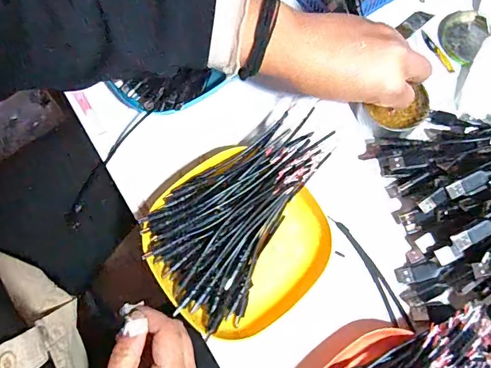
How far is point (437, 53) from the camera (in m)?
0.455
